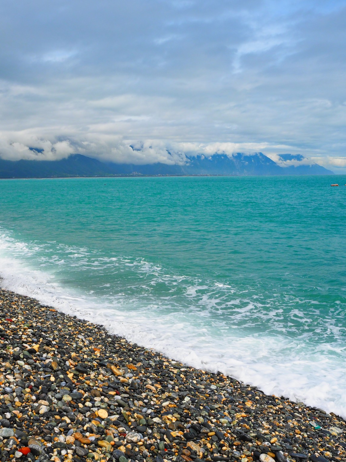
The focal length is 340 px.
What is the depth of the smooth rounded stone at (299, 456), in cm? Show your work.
Edge pixels: (289, 455), (307, 457)
Real size ≈ 34.0 cm
Apparent size = √((307 - 289)² + (457 - 455)²) = 18 px
Depth = focal length · real size / apparent size = 340 · 34.0 / 18 = 642.2 cm
